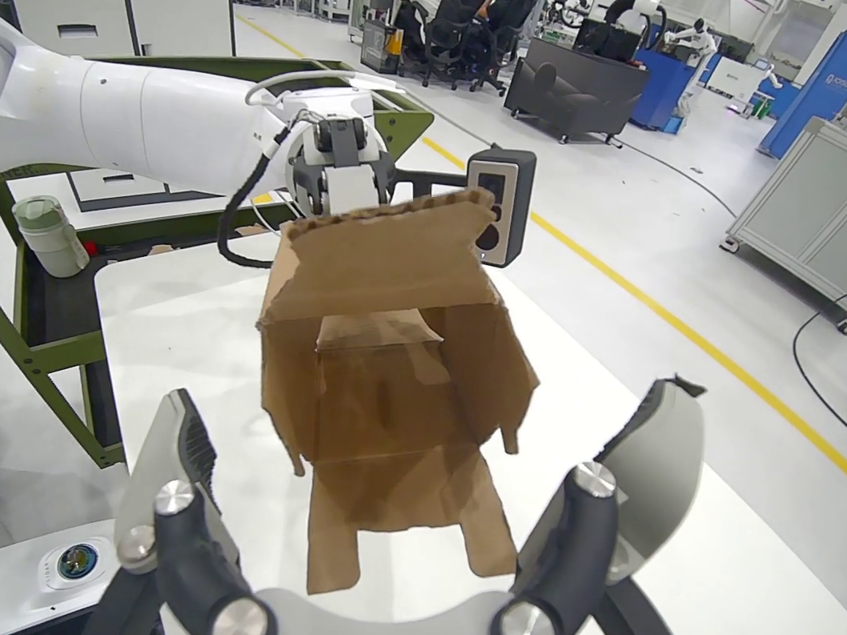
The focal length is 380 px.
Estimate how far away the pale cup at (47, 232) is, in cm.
65.0
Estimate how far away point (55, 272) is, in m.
0.708
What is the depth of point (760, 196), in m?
2.296
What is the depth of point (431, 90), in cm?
405.7
